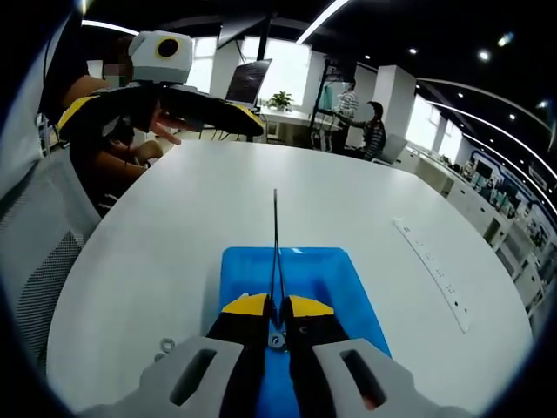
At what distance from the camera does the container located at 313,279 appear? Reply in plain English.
About 8 inches.

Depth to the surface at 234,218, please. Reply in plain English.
It's roughly 11 inches from the lens.

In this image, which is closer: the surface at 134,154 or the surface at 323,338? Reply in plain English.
Looks like the surface at 323,338.

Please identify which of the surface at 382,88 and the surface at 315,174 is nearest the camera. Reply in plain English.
I'd say the surface at 315,174.

